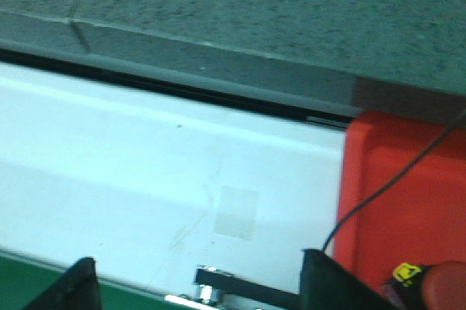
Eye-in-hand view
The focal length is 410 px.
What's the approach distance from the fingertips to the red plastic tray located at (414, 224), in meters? Still 0.181m.
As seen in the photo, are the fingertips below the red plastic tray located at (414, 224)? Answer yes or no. Yes.
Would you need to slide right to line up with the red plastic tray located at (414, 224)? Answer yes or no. yes
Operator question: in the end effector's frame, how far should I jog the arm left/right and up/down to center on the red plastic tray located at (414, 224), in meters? It's 0.160m right and 0.075m down.
